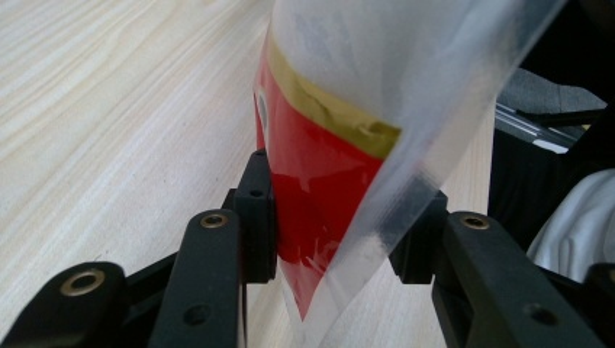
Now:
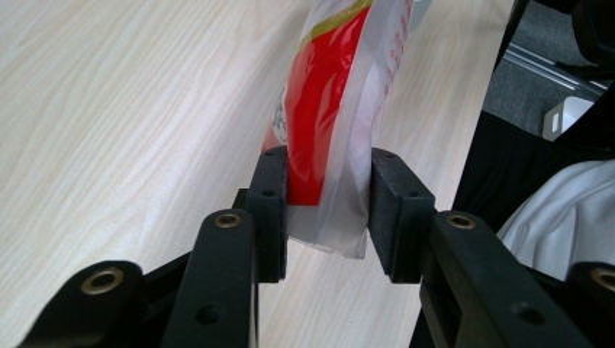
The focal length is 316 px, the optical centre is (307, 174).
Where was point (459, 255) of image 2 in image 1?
on the gripper
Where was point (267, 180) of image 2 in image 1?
on the gripper
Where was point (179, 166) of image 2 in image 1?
[56, 147]
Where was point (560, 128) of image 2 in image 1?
hidden
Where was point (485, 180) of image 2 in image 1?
[500, 194]
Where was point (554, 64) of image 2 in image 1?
[515, 112]
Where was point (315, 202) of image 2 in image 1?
moved
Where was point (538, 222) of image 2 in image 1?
[588, 241]
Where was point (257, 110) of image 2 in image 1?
[197, 81]
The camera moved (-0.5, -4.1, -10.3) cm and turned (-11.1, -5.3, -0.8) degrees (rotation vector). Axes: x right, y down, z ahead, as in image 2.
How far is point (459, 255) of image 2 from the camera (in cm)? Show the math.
Same point in image 1: it moves with the camera, so can't triangulate
Depth: about 6.4 cm
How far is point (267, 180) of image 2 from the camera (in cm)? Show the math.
Same point in image 1: it moves with the camera, so can't triangulate
Depth: about 9.2 cm
